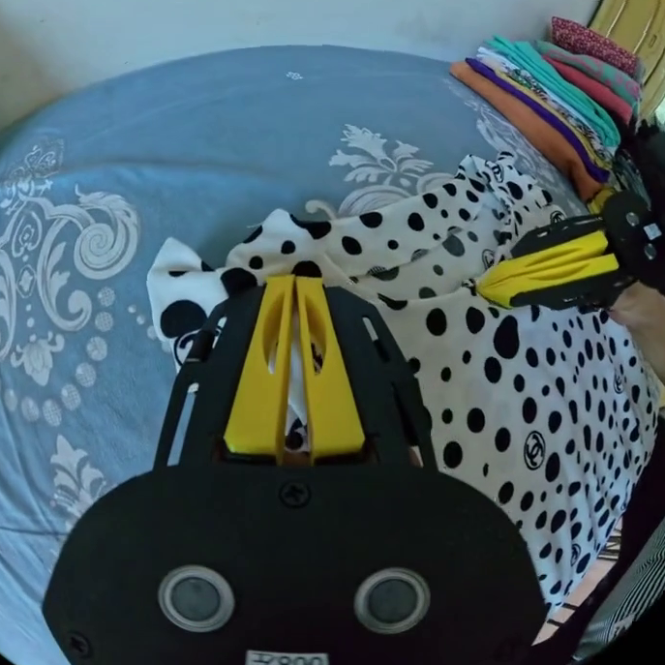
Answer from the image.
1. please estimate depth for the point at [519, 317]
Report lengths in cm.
27.1
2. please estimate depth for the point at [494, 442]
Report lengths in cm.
23.1
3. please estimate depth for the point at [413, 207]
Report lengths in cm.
26.5
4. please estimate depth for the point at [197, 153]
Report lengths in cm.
22.5
